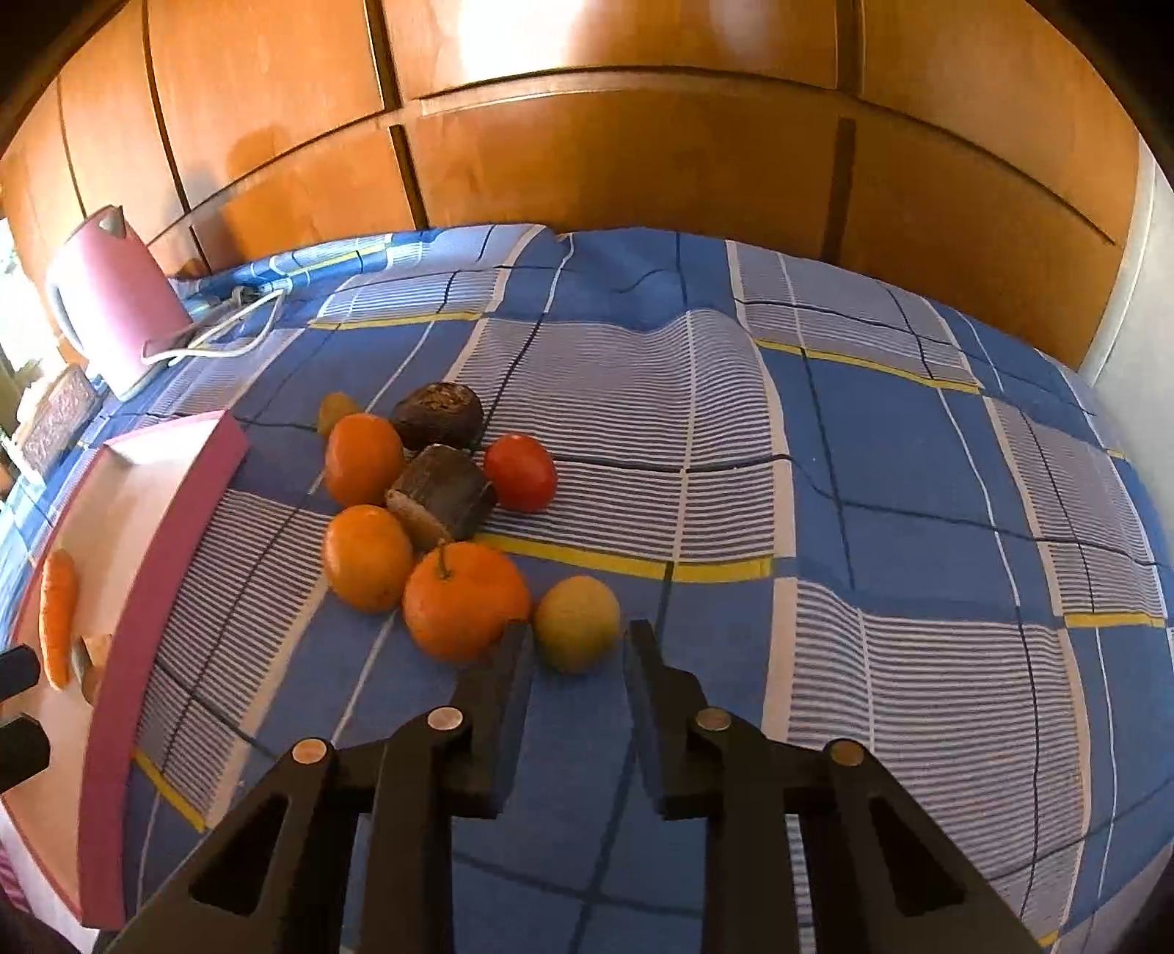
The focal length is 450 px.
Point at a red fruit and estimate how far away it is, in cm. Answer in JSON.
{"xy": [519, 472], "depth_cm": 16.0}
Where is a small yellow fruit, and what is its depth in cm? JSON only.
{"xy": [577, 623], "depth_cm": 12.5}
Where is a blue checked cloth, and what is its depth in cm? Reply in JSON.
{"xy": [880, 478], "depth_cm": 16.9}
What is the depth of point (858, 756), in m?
0.060
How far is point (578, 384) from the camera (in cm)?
21.6
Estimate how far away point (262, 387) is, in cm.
25.5
